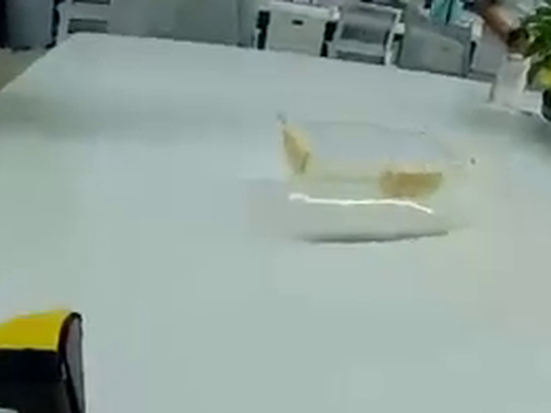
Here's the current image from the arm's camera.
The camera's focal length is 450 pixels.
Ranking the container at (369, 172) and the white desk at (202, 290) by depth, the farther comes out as the container.
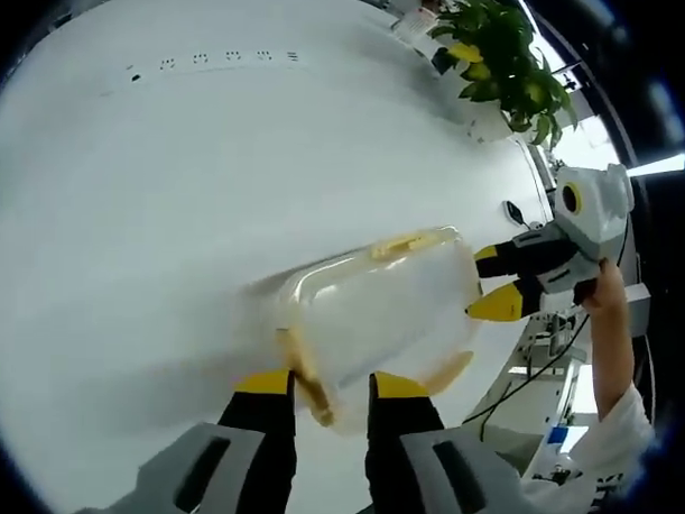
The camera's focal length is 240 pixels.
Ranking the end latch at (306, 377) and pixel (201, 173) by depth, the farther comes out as pixel (201, 173).
